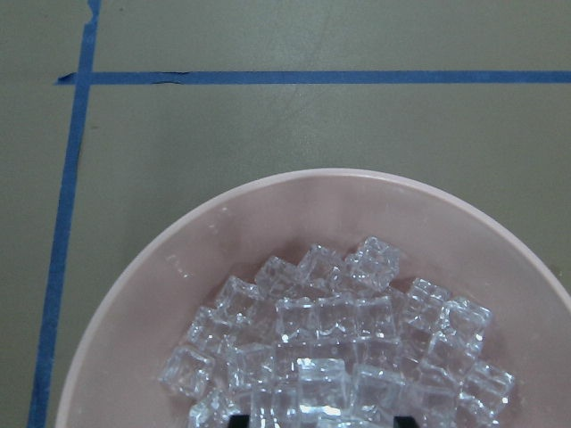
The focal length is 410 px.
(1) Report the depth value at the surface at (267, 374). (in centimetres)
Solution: 20.3 centimetres
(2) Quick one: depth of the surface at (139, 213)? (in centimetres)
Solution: 26.5 centimetres
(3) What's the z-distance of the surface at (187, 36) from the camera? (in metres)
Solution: 0.299 metres
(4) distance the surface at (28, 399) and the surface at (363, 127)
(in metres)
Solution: 0.265 metres
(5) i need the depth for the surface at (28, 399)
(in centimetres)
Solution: 23.4 centimetres
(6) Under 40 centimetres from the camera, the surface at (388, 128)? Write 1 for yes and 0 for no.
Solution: 1
